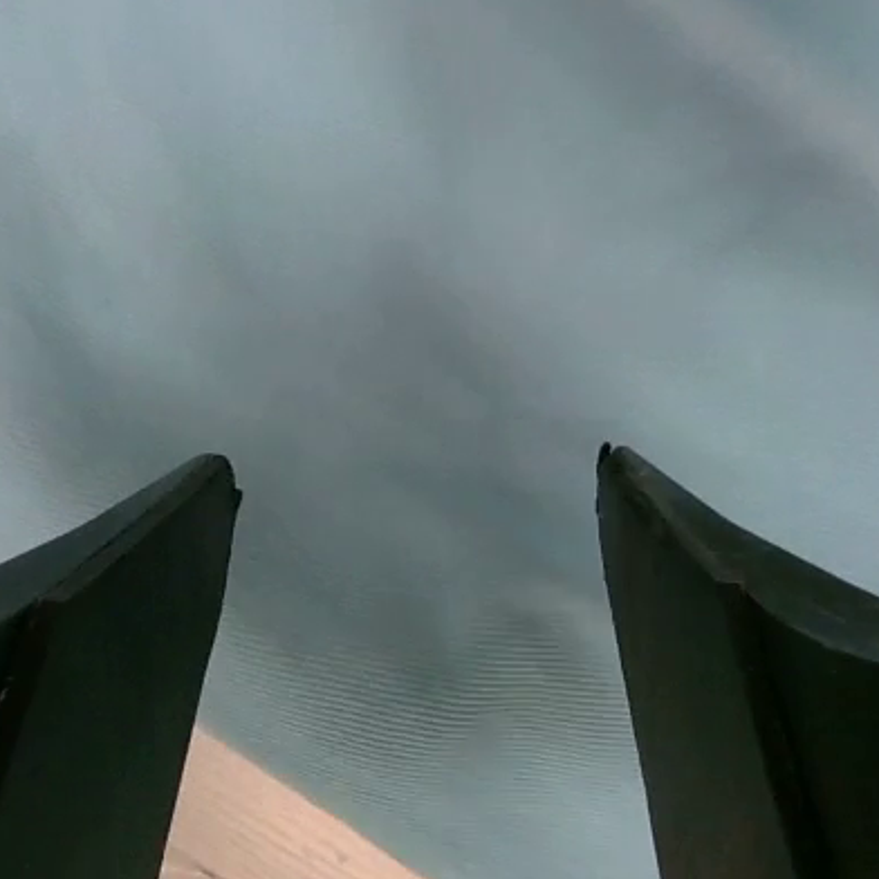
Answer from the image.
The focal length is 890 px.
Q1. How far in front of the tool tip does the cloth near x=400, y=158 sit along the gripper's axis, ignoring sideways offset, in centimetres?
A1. 7.4

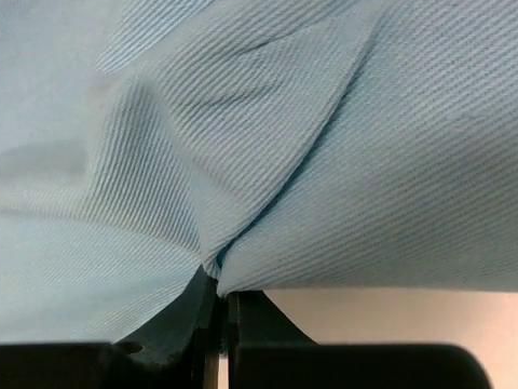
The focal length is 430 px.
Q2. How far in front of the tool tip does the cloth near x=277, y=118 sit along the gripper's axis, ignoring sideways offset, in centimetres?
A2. 0.9

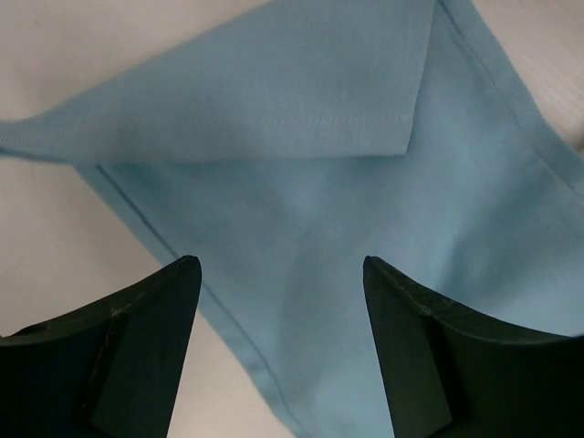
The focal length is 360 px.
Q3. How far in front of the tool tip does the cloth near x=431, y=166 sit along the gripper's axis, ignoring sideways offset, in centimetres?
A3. 6.4

